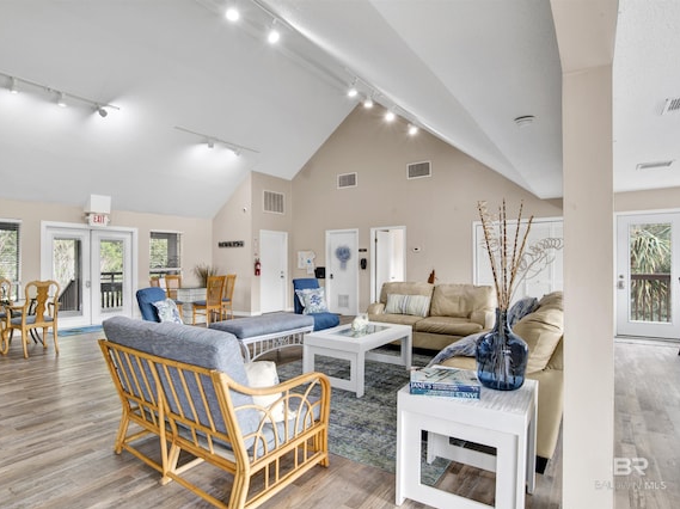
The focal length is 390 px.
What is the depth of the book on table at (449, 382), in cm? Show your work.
Opposite edges: (409, 378), (481, 385)
Real size ~ 34.7 cm
Size in the image = sqrt((481 - 409)**2 + (385 - 378)**2) = 72 px
Distance from the camera = focal length * real size / size in the image = 390 * 34.7 / 72 = 188.0 cm
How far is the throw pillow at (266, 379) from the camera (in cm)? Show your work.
Opposite edges: (261, 360), (274, 422)
Real size ~ 32.3 cm
Size in the image = sqrt((274 - 261)**2 + (422 - 360)**2) = 63 px
Distance from the camera = focal length * real size / size in the image = 390 * 32.3 / 63 = 200.0 cm
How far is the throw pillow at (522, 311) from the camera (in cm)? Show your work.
Opposite edges: (507, 321), (537, 298)
Real size ~ 34.4 cm
Size in the image = sqrt((537 - 507)**2 + (321 - 298)**2) = 38 px
Distance from the camera = focal length * real size / size in the image = 390 * 34.4 / 38 = 353.1 cm
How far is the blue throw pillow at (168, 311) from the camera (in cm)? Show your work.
Opposite edges: (167, 297), (176, 324)
Real size ~ 27.2 cm
Size in the image = sqrt((176 - 167)**2 + (324 - 297)**2) = 28 px
Distance from the camera = focal length * real size / size in the image = 390 * 27.2 / 28 = 378.9 cm
